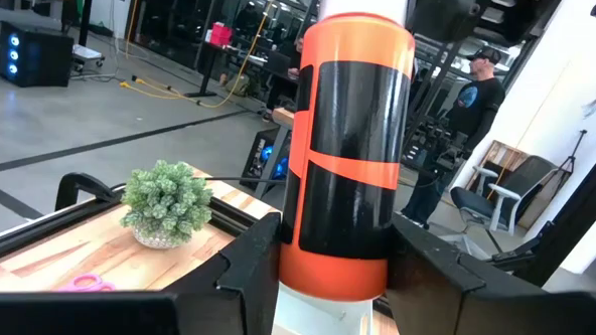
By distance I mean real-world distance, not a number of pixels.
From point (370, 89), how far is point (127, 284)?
509 mm

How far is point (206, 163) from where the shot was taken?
295.9 cm

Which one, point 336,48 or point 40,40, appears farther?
point 40,40

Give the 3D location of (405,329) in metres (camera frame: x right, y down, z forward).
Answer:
(0.027, 0.041, 0.081)

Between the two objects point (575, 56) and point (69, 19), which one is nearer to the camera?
point (575, 56)

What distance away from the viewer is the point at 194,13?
492.2 centimetres

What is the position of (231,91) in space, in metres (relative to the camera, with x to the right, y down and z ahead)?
(-1.013, -1.156, 4.955)

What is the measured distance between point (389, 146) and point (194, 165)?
2.898 meters

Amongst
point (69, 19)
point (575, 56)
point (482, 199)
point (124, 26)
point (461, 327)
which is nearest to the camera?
point (461, 327)

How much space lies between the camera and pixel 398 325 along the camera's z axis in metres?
0.086

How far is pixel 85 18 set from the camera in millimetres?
4056

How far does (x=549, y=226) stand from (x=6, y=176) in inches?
97.93

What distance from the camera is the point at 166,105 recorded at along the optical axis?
157.44 inches

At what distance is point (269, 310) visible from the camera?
82 mm

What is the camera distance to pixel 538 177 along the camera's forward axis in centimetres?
277.9

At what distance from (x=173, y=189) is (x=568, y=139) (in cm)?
423.0

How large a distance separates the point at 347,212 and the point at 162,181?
481 millimetres

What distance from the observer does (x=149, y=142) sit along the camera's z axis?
293.0cm

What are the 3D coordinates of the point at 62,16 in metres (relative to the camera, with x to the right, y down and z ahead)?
(-2.521, -1.619, 3.505)

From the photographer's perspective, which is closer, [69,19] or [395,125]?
[395,125]

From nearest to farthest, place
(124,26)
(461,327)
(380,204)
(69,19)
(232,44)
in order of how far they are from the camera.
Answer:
(461,327) < (380,204) < (69,19) < (232,44) < (124,26)

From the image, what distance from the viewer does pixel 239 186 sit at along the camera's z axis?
8.986 feet

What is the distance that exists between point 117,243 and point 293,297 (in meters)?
0.311
